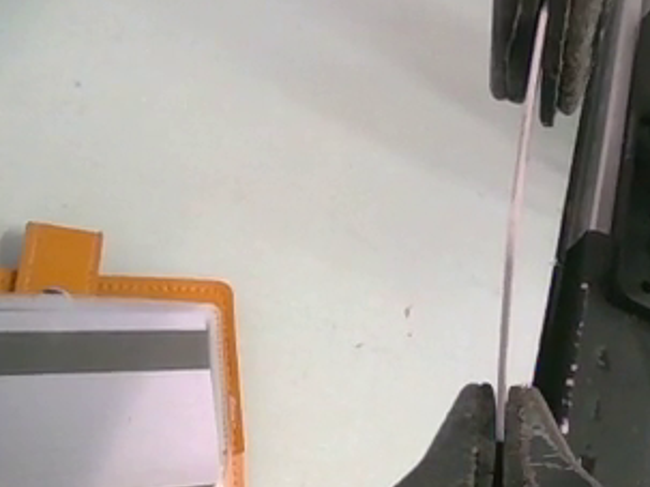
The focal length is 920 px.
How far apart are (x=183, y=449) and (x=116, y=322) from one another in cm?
4.2

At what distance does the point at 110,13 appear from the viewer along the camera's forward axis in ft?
1.192

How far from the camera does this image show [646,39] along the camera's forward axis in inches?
18.26

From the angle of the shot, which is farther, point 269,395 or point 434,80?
point 434,80

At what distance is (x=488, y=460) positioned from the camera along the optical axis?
0.105 m

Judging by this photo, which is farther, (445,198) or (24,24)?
(445,198)

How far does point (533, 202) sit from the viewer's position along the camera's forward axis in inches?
15.39

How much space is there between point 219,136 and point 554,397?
0.520ft

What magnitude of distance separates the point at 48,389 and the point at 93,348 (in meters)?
0.017

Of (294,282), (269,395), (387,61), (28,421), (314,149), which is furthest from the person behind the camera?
(387,61)

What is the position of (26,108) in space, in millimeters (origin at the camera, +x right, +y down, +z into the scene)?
(-95, -44, 331)

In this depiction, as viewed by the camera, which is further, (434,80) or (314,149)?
(434,80)

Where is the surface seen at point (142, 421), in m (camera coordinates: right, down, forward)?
(-0.051, 0.052, 0.280)

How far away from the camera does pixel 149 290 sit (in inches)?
12.11

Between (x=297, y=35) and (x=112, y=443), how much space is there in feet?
0.621

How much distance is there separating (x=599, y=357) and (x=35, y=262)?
0.207 m

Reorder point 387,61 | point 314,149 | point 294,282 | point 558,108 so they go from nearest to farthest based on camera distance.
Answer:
point 558,108, point 294,282, point 314,149, point 387,61

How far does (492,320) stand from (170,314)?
12.3 centimetres

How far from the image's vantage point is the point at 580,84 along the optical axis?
4.59 inches

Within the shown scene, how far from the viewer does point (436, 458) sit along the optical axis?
0.355 feet

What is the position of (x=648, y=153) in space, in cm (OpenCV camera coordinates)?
(15.2, -4.3, 41.6)

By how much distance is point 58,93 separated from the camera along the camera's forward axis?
338mm

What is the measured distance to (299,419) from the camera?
0.305m
